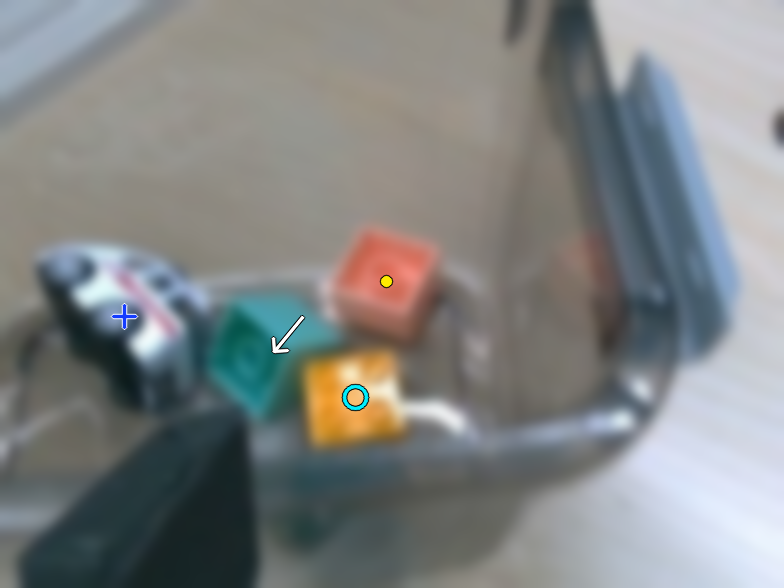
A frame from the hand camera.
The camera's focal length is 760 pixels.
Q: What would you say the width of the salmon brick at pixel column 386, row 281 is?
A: 3.6 cm
